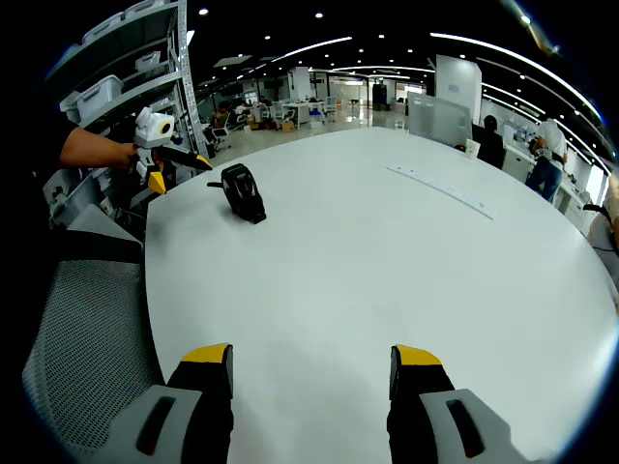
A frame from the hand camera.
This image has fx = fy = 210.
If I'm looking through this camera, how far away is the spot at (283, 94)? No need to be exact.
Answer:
About 470 cm
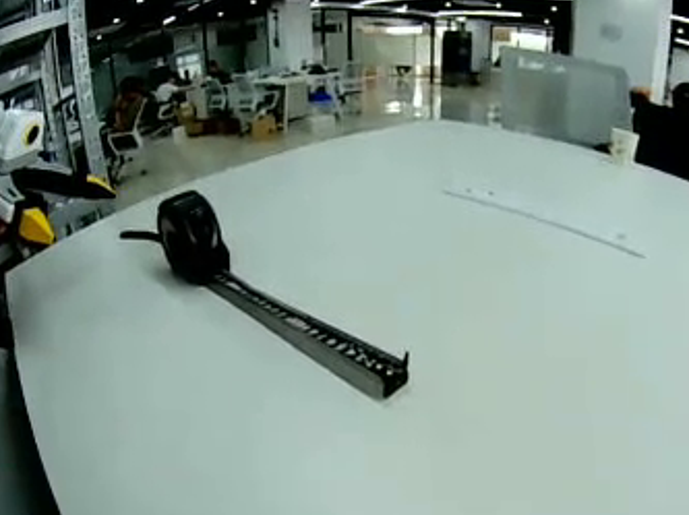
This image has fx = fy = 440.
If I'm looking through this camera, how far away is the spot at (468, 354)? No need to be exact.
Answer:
About 29 cm
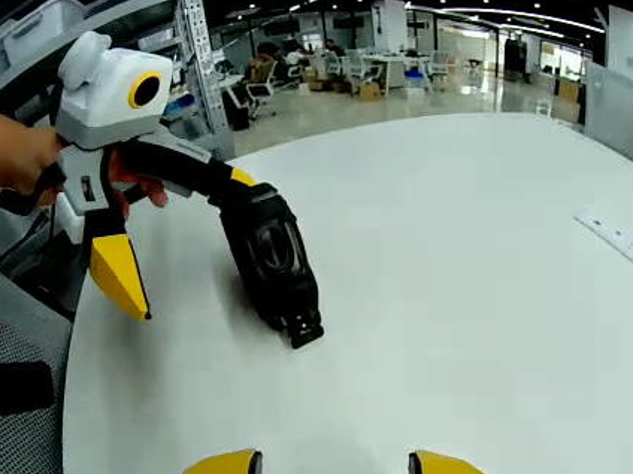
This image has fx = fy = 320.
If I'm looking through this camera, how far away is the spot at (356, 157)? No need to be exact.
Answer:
About 46 cm
